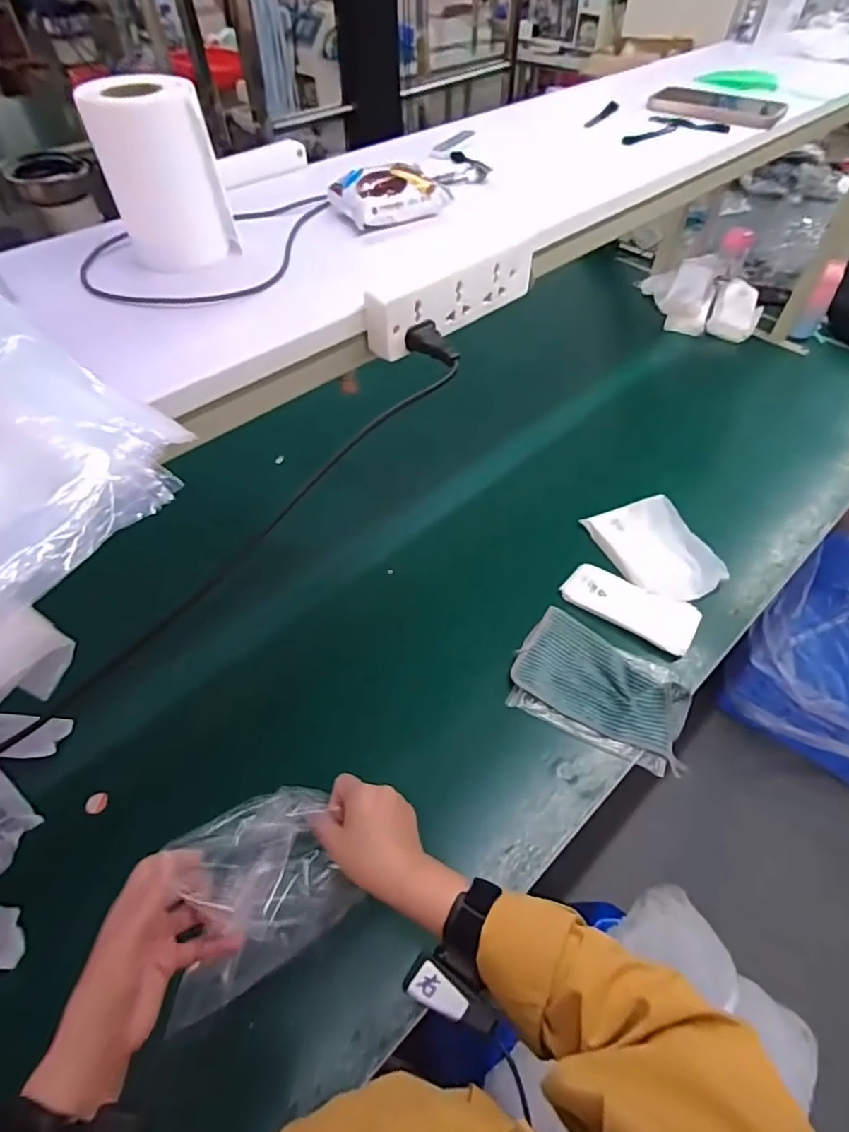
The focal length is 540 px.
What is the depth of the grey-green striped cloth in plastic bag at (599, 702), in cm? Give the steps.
Edge pixels: (516, 651), (682, 730)
Physical size ~ 24.6 cm
Size in the image = sqrt((682 - 516)**2 + (730 - 651)**2) = 184 px
Depth = focal length * physical size / size in the image = 540 * 24.6 / 184 = 72.2 cm
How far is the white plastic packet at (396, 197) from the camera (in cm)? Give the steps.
Edge pixels: (333, 208), (439, 184)
Physical size ~ 10.3 cm
Size in the image = sqrt((439 - 333)**2 + (208 - 184)**2) = 109 px
Depth = focal length * physical size / size in the image = 540 * 10.3 / 109 = 51.0 cm
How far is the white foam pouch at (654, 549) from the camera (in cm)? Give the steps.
Edge pixels: (619, 507), (699, 599)
Physical size ~ 19.7 cm
Size in the image = sqrt((699 - 619)**2 + (599 - 507)**2) = 122 px
Depth = focal length * physical size / size in the image = 540 * 19.7 / 122 = 87.2 cm
